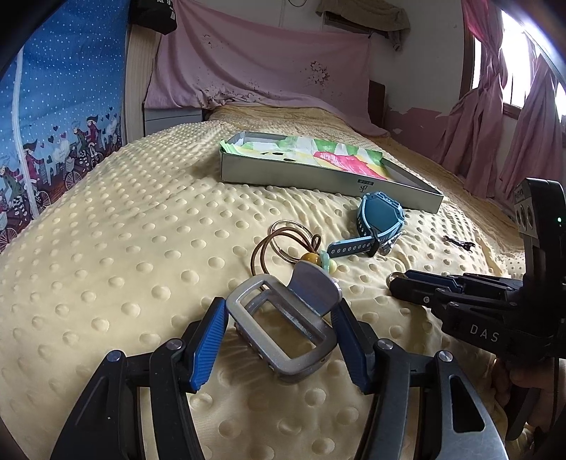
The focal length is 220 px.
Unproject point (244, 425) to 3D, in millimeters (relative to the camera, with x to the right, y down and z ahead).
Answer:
(-17, 87, 78)

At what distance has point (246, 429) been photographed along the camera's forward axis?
7.7 centimetres

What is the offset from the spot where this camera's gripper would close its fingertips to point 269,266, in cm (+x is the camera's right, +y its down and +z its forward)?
(-0.7, -2.0, 3.0)

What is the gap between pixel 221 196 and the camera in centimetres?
22.0

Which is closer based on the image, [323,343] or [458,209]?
[323,343]

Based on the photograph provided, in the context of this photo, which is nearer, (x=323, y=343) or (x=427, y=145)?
(x=323, y=343)

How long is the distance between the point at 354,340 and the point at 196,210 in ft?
0.549

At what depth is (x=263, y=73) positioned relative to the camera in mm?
1238

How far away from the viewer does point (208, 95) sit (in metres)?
1.076

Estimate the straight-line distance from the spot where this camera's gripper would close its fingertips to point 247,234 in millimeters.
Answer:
68

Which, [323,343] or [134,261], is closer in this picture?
[323,343]

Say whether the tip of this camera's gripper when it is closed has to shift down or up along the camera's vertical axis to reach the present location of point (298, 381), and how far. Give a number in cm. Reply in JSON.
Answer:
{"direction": "down", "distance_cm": 3.7}

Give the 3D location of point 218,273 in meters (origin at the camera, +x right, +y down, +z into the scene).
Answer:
(-0.041, 0.018, 0.140)

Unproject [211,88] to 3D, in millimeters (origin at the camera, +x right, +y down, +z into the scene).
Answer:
(-439, -1017, 1085)

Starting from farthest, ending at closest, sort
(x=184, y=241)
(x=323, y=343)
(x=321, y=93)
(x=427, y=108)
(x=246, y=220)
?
1. (x=321, y=93)
2. (x=427, y=108)
3. (x=246, y=220)
4. (x=184, y=241)
5. (x=323, y=343)

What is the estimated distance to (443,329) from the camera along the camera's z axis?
0.332ft

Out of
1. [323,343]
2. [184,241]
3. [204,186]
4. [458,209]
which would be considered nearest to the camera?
[323,343]

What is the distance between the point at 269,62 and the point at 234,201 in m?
1.708

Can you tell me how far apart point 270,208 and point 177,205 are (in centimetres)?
9.1

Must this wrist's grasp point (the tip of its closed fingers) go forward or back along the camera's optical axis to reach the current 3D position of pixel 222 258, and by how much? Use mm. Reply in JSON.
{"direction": "forward", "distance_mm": 20}

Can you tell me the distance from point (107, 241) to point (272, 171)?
0.190 meters

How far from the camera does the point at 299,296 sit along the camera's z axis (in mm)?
115

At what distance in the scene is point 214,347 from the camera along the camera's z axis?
0.086m

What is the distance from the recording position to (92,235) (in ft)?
0.426

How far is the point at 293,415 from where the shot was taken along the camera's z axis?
0.086 metres

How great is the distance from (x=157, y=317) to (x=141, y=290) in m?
0.020

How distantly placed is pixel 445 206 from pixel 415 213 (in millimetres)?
184
